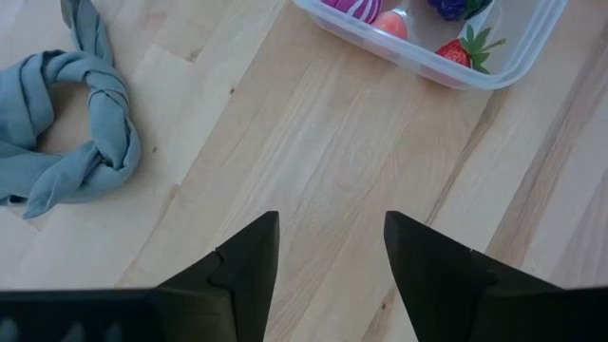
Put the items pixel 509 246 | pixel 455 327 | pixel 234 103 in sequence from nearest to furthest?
pixel 455 327
pixel 509 246
pixel 234 103

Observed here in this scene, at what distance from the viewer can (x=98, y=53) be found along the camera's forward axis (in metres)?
0.27

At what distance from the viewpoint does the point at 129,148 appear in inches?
9.66

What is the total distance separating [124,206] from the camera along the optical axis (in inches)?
10.33

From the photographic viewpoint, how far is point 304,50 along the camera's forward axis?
0.26 meters

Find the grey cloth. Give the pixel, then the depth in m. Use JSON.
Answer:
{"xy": [66, 142], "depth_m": 0.274}

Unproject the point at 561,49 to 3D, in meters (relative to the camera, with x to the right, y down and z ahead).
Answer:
(0.197, -0.096, 0.234)

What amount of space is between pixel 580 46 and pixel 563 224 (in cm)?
13.7

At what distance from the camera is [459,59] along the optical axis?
213 millimetres

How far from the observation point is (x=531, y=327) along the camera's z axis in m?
0.04

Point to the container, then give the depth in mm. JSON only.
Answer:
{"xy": [432, 43], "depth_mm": 245}

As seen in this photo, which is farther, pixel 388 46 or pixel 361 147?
pixel 361 147

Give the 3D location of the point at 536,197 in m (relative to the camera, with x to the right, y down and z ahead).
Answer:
(0.170, 0.017, 0.225)

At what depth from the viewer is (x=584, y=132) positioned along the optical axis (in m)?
0.23

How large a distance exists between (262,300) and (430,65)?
0.18 meters

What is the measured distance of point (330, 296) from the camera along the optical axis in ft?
0.77

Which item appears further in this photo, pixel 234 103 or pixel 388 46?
pixel 234 103

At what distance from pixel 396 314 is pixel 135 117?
0.27 metres

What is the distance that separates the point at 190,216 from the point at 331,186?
0.390ft
